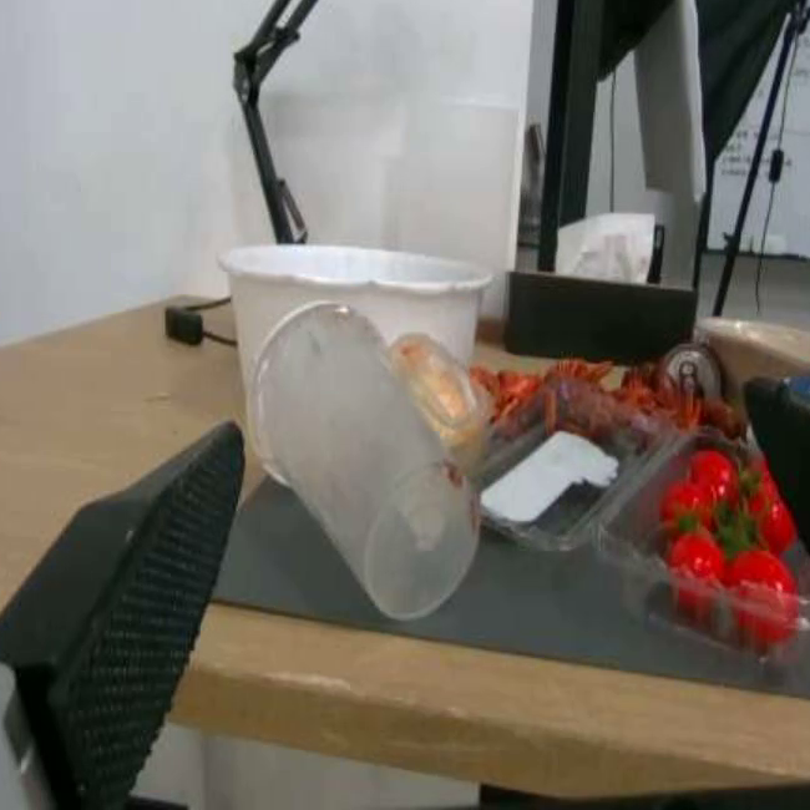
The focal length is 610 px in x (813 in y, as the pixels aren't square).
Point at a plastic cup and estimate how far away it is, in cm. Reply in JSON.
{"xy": [347, 438], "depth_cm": 26.8}
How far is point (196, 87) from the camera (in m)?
0.84
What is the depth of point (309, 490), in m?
0.28
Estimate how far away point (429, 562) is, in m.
0.26
